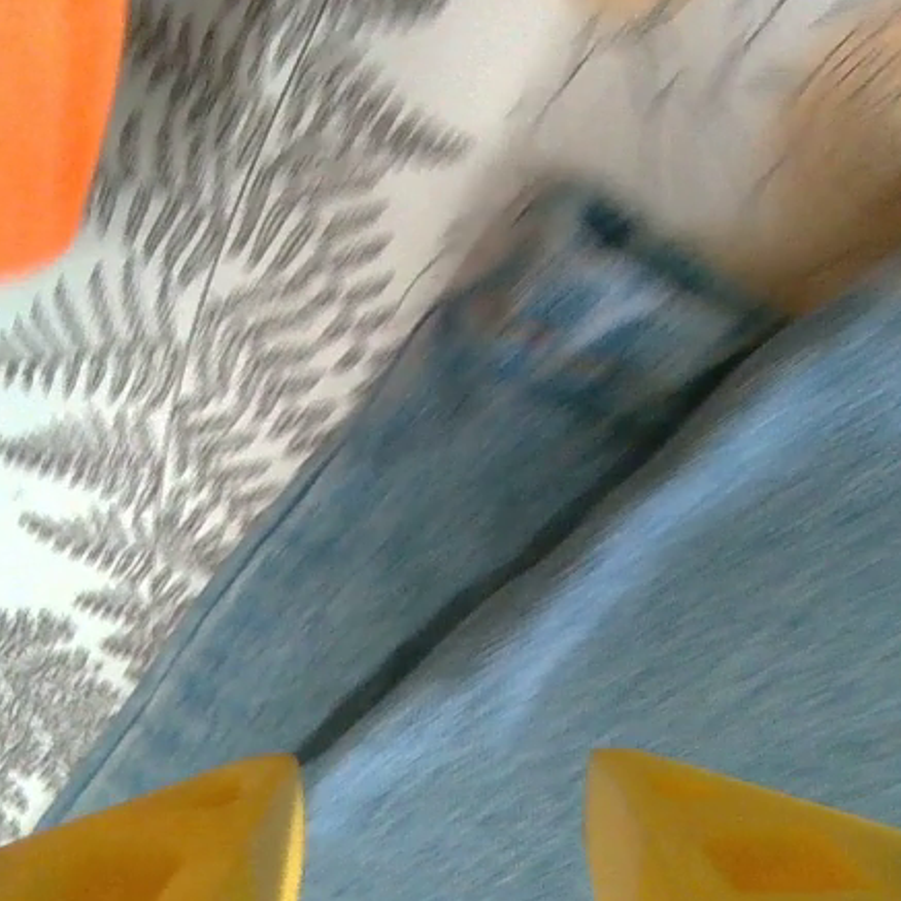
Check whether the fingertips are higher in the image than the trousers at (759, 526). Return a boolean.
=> false
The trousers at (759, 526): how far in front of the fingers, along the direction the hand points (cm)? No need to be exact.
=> 3
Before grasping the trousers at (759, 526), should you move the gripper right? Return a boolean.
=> true
